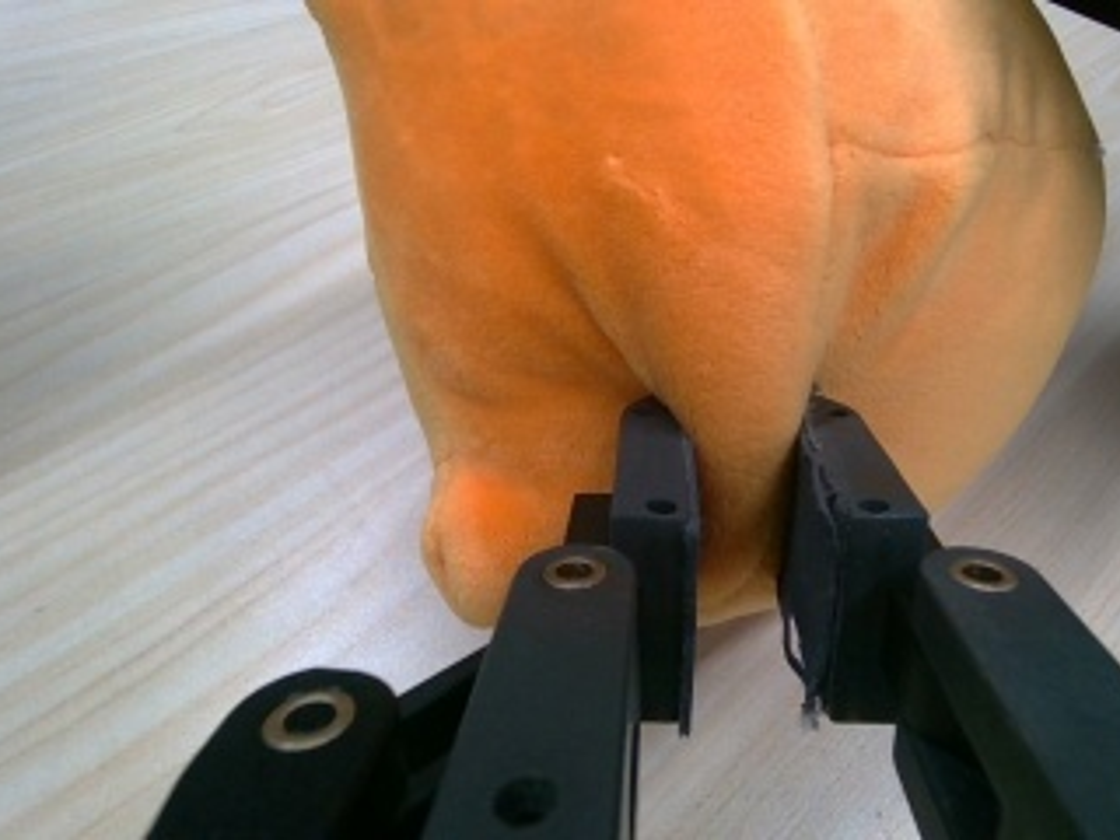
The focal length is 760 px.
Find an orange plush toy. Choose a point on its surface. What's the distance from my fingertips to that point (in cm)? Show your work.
Where the fingertips would meet: pixel (733, 470), depth ≈ 11.4 cm
Orange plush toy: pixel (698, 211), depth ≈ 8.3 cm
Ahead = object depth − fingertip depth = 8.3 − 11.4 = -3.1 cm
Right of the fingertips ≈ -0.6 cm
Down from the fingertips ≈ -3.0 cm
Distance = √(ahead² + right² + down²) = √((-3.1)² + (-0.6)² + (-3.0)²) = 4.4 cm
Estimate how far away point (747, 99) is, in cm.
8.1
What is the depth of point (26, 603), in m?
0.141
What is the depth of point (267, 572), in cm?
14.9
